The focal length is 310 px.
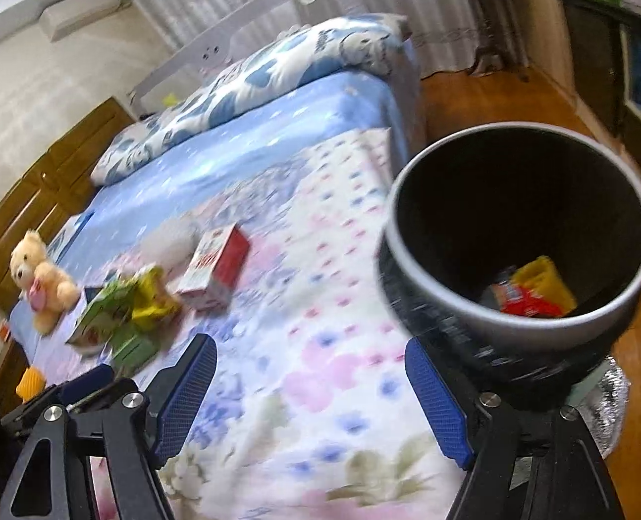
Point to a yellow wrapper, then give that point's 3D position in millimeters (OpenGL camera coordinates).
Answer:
(544, 281), at (209, -21, -228)

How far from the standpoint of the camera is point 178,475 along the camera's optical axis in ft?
0.572

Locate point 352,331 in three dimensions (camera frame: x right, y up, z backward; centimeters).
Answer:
(2.2, -4.8, -20.1)

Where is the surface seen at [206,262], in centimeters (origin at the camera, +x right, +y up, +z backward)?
(-11.3, -0.3, -28.9)

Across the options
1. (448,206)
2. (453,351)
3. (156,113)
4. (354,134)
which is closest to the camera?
(453,351)

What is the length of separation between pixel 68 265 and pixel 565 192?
5.129 feet

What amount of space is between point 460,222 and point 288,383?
0.683 ft

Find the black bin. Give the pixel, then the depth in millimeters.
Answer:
[520, 234], 261 millimeters

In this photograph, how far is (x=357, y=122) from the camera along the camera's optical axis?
57.9 centimetres

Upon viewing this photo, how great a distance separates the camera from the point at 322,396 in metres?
0.179

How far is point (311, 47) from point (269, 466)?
97.9 centimetres

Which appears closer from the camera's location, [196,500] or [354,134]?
[196,500]

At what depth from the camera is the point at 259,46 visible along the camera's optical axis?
4.602 feet

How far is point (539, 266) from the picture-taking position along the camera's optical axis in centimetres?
23.9

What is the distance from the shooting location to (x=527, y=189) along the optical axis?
0.237m

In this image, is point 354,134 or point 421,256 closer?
point 421,256

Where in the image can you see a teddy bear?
(41, 278)

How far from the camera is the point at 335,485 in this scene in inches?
5.38

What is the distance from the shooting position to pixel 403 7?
1.501 m
